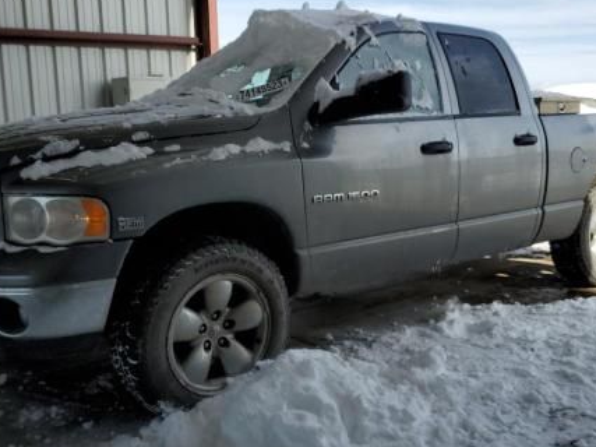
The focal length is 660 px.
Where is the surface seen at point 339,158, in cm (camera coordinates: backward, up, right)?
(-340, 34, 22)

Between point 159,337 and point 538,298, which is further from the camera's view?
point 538,298

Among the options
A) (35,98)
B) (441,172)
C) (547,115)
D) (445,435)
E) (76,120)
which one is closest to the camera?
(445,435)

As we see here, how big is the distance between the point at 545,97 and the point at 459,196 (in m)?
1.33

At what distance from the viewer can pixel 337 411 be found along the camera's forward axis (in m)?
2.69

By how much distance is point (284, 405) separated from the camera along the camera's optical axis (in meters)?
2.68

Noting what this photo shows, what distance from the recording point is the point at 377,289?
5.20 meters

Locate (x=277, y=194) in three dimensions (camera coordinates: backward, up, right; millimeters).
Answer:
(-3188, 139, -101)

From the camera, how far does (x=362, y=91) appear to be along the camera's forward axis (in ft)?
10.5

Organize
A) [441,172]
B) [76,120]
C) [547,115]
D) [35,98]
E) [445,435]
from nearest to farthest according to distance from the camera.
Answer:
[445,435] → [76,120] → [441,172] → [547,115] → [35,98]

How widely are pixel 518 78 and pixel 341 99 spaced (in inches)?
69.2

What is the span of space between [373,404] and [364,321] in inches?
62.5

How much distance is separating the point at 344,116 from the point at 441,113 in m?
0.87

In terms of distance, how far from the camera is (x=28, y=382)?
3.52 m

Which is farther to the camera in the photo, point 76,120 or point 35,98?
point 35,98

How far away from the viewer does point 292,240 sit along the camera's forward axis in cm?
331

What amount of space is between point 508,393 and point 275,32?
2436mm

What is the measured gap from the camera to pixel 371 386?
2954 mm

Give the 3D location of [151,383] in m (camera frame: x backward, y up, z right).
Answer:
(-2.82, -0.69, -0.63)

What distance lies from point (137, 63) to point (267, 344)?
6910 millimetres

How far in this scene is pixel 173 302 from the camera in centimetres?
286

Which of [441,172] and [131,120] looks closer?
[131,120]

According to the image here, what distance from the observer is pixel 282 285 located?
3.23 m
